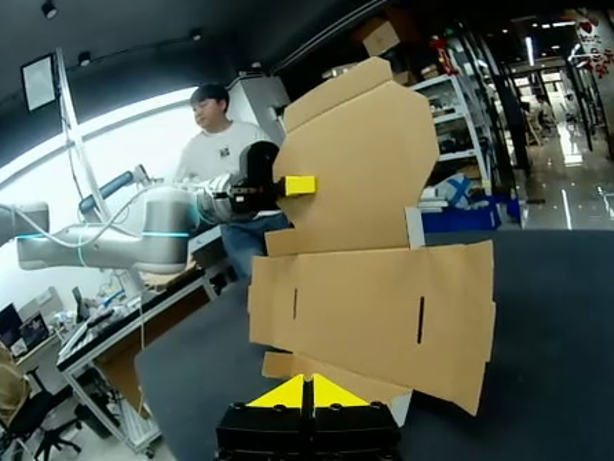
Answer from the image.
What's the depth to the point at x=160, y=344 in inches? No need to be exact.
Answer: 25
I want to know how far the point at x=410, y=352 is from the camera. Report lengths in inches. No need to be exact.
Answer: 9
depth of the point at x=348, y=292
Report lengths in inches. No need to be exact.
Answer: 12
